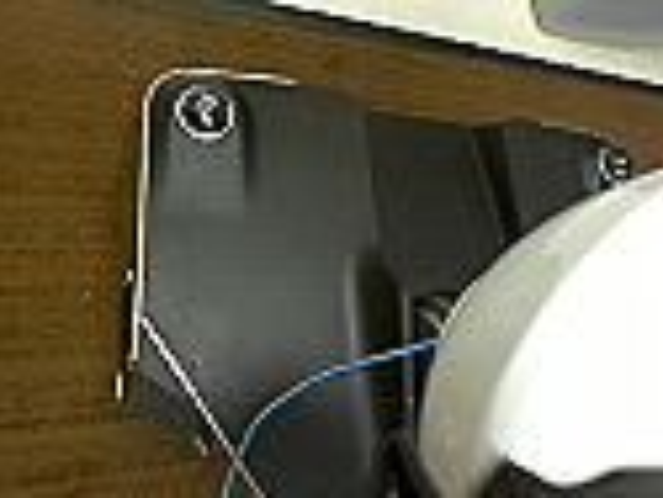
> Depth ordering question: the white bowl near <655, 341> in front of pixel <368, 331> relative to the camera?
Yes
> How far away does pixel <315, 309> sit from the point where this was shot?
About 45 cm
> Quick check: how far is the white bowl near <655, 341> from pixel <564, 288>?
About 3 cm
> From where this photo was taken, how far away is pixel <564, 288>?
About 12 cm
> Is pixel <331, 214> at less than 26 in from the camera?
Yes
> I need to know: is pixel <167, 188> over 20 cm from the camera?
Yes
